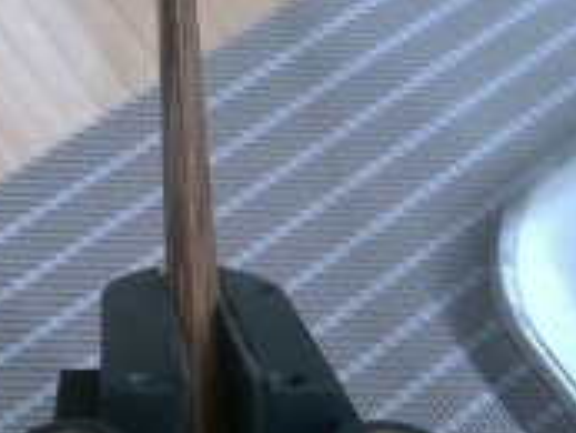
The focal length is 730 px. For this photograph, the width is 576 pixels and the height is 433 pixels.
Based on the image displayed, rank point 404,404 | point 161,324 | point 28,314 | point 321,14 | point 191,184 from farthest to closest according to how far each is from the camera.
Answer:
point 321,14 → point 404,404 → point 28,314 → point 191,184 → point 161,324

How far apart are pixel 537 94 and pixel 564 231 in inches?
1.57

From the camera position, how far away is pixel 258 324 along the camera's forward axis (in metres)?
0.089

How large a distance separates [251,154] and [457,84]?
6.2cm

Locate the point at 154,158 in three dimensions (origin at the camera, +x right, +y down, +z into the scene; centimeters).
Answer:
(-3.4, -1.5, 18.6)

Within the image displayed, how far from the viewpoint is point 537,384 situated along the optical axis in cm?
19.9

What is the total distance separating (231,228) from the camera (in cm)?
18.7

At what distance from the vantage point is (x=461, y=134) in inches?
8.40

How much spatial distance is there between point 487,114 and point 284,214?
0.065m

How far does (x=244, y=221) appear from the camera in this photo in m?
0.188

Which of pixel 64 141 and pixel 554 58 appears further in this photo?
pixel 554 58

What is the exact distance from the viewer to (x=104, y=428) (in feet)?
0.230

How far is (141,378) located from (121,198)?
4.34 inches

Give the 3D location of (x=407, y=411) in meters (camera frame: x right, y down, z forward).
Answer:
(0.029, 0.049, 0.187)

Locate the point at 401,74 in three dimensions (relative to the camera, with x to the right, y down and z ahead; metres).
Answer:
(0.029, -0.038, 0.213)

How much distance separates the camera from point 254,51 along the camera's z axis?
0.666 feet

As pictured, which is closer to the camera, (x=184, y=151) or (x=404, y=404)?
(x=184, y=151)

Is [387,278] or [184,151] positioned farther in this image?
[387,278]

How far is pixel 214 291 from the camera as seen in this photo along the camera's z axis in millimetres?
100

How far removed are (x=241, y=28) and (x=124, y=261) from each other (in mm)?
73

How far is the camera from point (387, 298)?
7.63 inches

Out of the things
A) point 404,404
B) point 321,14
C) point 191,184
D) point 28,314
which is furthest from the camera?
point 321,14

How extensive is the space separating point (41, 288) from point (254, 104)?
75mm
